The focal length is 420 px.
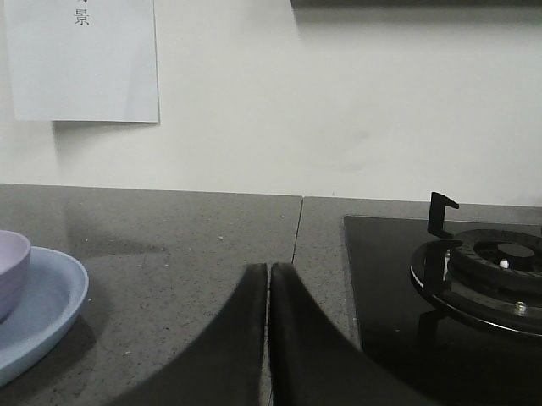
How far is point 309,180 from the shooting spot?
688 millimetres

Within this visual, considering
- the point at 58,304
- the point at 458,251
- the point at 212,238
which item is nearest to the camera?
the point at 58,304

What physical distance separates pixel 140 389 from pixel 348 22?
0.628 m

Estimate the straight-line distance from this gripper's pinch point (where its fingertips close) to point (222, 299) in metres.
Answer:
0.265

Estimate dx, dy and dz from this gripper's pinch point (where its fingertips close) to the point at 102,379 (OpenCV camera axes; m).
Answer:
(-0.109, 0.096, 0.158)

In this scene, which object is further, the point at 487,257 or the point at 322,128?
the point at 322,128

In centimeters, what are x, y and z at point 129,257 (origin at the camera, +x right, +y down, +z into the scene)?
(-15.3, 7.6, 46.2)

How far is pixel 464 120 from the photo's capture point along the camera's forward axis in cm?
63.5

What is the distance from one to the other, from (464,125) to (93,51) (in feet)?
1.864

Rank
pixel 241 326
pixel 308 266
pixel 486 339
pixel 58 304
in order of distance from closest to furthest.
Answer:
1. pixel 241 326
2. pixel 486 339
3. pixel 58 304
4. pixel 308 266

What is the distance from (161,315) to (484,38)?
0.564 m

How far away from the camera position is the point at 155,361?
0.967ft

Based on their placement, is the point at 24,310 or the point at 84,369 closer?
the point at 84,369

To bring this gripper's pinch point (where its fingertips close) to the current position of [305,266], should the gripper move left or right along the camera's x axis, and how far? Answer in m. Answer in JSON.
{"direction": "right", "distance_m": 0.038}

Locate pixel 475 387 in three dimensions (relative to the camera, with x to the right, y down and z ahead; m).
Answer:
(0.132, 0.127, 0.270)

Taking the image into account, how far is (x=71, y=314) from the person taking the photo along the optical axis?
0.989 ft

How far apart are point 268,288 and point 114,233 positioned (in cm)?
47.1

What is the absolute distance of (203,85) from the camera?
2.159 ft

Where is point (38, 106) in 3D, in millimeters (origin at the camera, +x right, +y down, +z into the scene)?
(-348, -124, 643)

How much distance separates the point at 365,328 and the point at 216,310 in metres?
0.123

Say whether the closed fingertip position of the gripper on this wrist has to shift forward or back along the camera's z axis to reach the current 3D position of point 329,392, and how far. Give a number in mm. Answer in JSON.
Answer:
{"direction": "back", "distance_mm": 59}

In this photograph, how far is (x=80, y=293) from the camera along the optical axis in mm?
328

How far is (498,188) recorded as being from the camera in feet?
2.170

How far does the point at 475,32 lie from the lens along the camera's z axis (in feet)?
1.962

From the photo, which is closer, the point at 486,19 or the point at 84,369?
the point at 84,369

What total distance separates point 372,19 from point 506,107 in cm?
23.6

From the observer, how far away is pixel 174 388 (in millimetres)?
61
